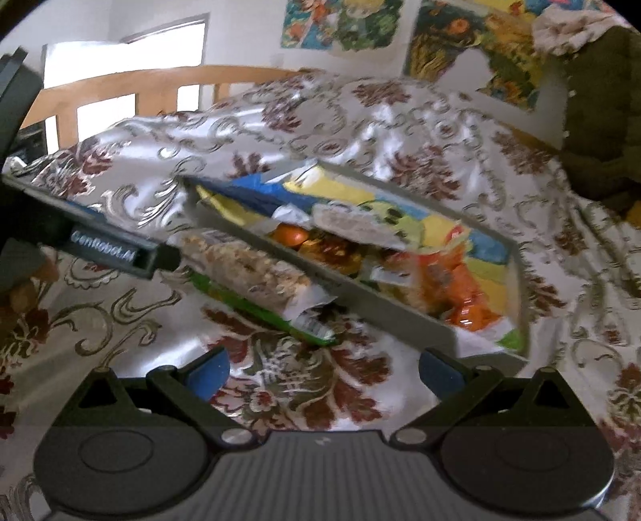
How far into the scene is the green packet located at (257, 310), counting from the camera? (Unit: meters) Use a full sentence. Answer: The camera is separated from the green packet located at (257, 310) by 0.238 meters.
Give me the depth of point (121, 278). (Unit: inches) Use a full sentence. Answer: The estimated depth of point (121, 278) from the camera is 8.4 inches.
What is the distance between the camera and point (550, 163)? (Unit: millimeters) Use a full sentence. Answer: Relative to the camera, point (550, 163) sits at a depth of 660 millimeters.
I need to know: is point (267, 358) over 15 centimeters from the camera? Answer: Yes.
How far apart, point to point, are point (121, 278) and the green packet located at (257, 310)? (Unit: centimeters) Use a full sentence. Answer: The Euclidean distance from point (121, 278) to the green packet located at (257, 310) measures 12.5 centimeters.
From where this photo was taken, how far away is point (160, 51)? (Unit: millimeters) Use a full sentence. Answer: The camera is separated from point (160, 51) by 1212 millimeters.
